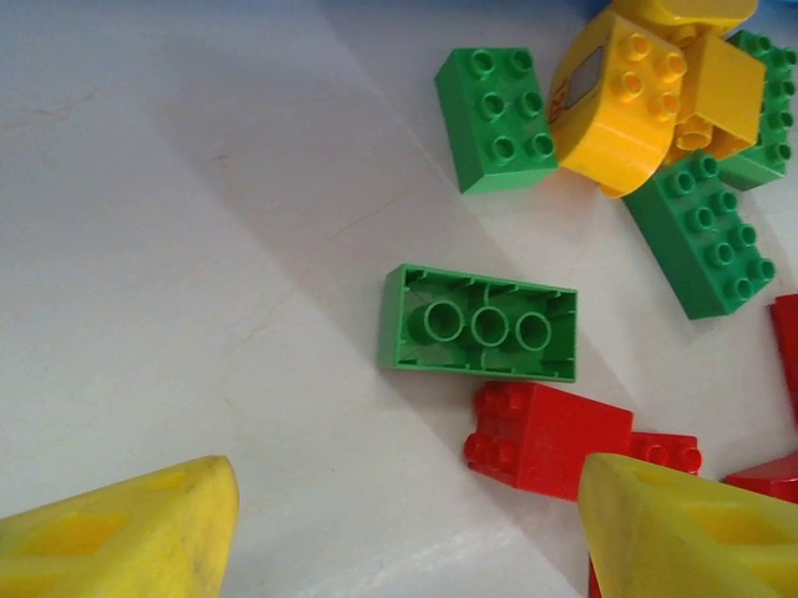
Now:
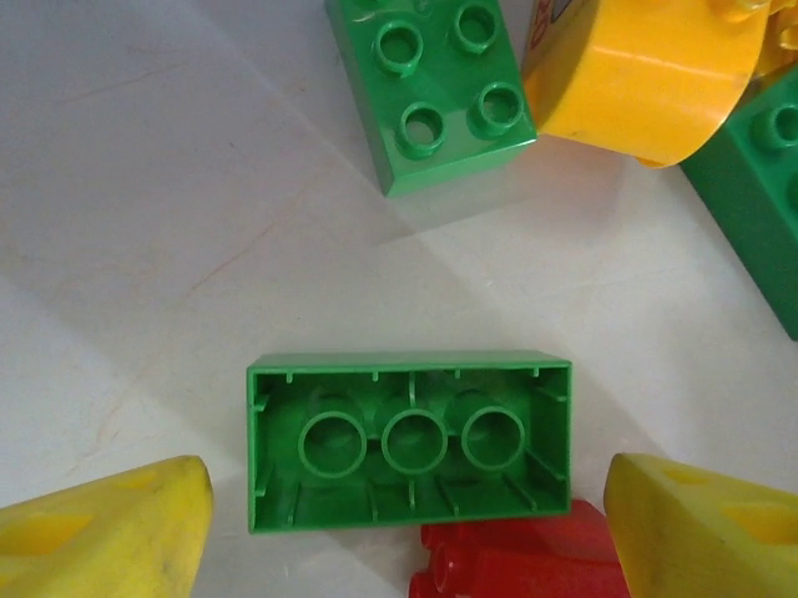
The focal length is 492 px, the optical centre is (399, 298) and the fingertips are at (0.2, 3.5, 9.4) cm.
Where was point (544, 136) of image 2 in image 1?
[561, 167]
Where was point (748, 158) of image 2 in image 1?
[664, 198]
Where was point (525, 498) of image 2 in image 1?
[550, 371]
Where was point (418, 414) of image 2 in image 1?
[492, 309]
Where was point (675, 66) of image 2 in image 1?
[632, 139]
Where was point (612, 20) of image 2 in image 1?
[605, 111]
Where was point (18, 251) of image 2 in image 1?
[233, 189]
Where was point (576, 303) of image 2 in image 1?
[568, 276]
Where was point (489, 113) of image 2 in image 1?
[538, 148]
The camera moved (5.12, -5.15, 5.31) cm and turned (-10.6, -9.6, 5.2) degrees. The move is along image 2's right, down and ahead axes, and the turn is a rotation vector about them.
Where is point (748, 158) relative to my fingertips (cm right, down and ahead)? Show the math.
Match in image 1: (664, 198)
Lens distortion: small
Without the rotation = (664, 198) rotated by (10.6, 9.6, -5.2) degrees = (788, 46)
Shift in y = 46 - 158 = -112 px
Pixels from centre = 46 - 298 = -252 px
Depth = (focal length * move down - pixels from centre * move ahead) / shift = (492 * (-5.15) - (-252) * 5.31) / (-112) = (-2533.8 - (-1338.12)) / (-112) = -1195.68 / (-112) = 10.7 cm
Right of the camera = (x - centre x) * depth / focal length = (748 - 399) * 10.7 / 492 = 7.6 cm
Down from the camera = (y - centre y) * depth / focal length = (158 - 298) * 10.7 / 492 = -3.0 cm
From the fingertips = (right, down, depth) - fingertips = (7.6, -3.0, 10.7) - (0.2, 3.5, 9.4) = (7.4, -6.5, 1.3) cm
Would closing now pinch that exact spot? no
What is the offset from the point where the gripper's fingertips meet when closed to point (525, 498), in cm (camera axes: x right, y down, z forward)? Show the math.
Match in image 1: (550, 371)
Lens distortion: small
Without the rotation = (550, 371) rotated by (10.6, 9.6, -5.2) degrees = (647, 262)
Shift in y = 262 - 498 = -236 px
Pixels from centre = 262 - 298 = -36 px
Depth = (focal length * move down - pixels from centre * move ahead) / shift = (492 * (-5.15) - (-36) * 5.31) / (-236) = (-2533.8 - (-191.16)) / (-236) = -2342.64 / (-236) = 9.9 cm
Right of the camera = (x - centre x) * depth / focal length = (525 - 399) * 9.9 / 492 = 2.5 cm
Down from the camera = (y - centre y) * depth / focal length = (498 - 298) * 9.9 / 492 = 4.0 cm
From the fingertips = (right, down, depth) - fingertips = (2.5, 4.0, 9.9) - (0.2, 3.5, 9.4) = (2.3, 0.5, 0.5) cm
Would closing now pinch that exact spot? maybe
